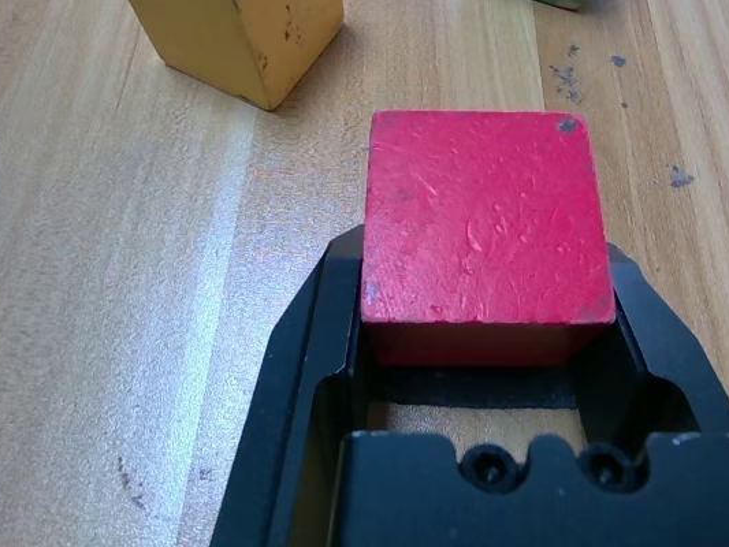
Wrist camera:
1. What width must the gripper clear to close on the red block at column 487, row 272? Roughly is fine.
~39 mm
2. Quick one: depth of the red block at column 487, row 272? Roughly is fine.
~87 mm
